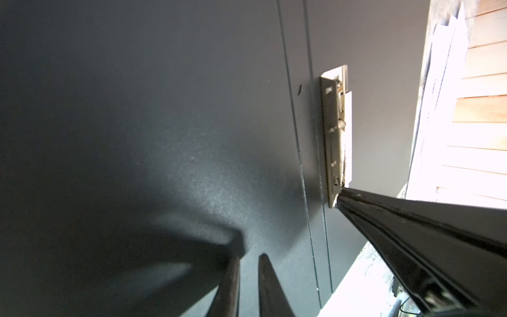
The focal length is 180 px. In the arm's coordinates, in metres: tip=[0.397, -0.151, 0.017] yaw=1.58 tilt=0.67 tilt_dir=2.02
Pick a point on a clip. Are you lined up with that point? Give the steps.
Clip: at (333, 131)
Where the gripper would land if lowered vertically: (241, 259)
Gap right in the picture ~ 0.068 m
Gap up in the picture ~ 0.063 m
Picture right, in the arm's axes = (cos(yaw), sin(yaw)) = (cos(1.58), sin(1.58)) = (-0.009, 1.000)
Picture up, in the arm's axes = (-sin(yaw), cos(yaw)) = (-1.000, -0.009)
Move = gap right * picture right + gap up * picture up = 0.068 * (-0.009, 1.000) + 0.063 * (-1.000, -0.009) = (-0.064, 0.067) m
Goal = tip + move = (0.397, -0.151) + (-0.064, 0.067) = (0.333, -0.084) m
Distance to move = sqrt((-0.064)**2 + 0.067**2) = 0.093 m
Lined up (within 0.02 m)? 0.093 >= 0.02, so no
